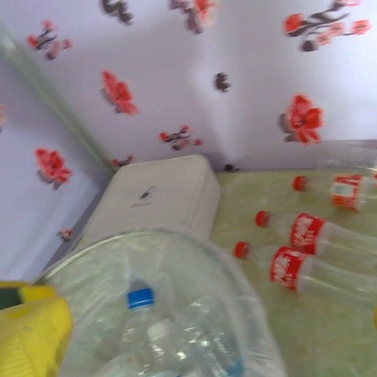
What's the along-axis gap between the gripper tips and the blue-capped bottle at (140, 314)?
196 mm forward.

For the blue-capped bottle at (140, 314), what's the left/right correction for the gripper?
93 mm left, more or less.

